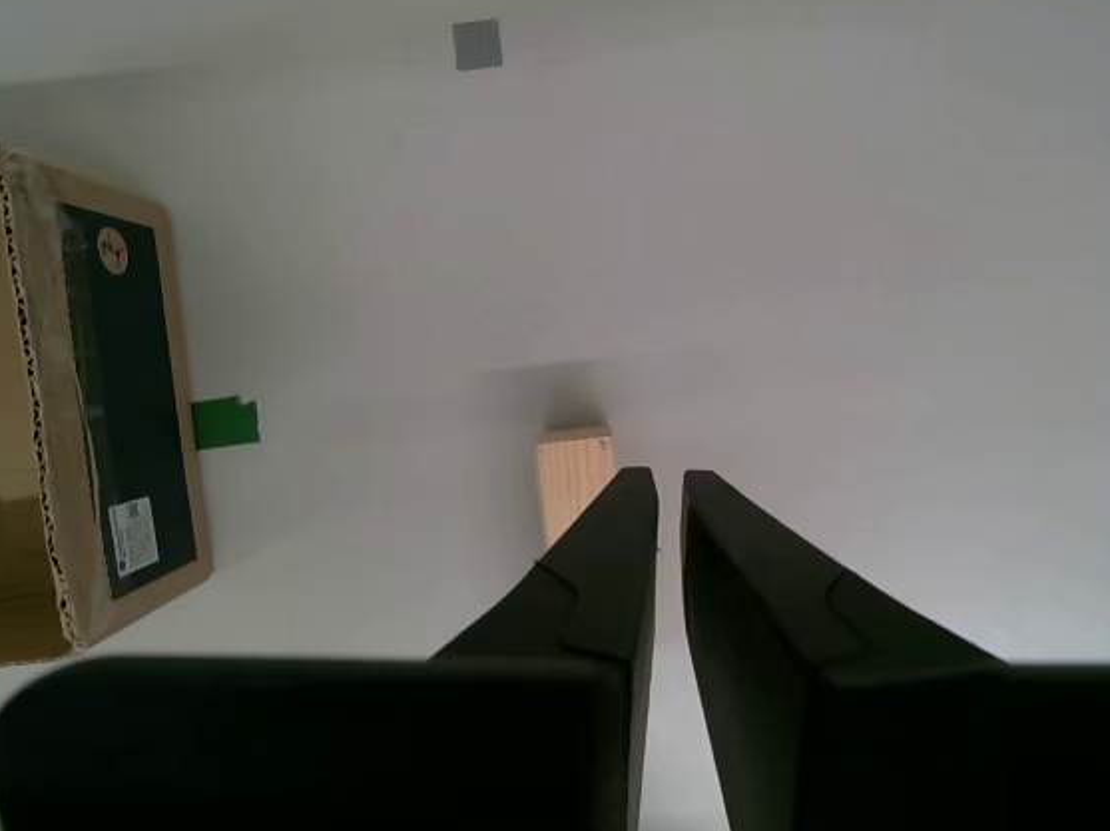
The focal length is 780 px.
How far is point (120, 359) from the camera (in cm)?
34.8
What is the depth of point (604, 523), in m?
0.087
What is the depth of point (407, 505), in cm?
41.2
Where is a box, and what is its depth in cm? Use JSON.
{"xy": [74, 477], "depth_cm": 29.9}
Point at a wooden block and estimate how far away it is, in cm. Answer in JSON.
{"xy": [574, 457], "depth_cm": 35.2}
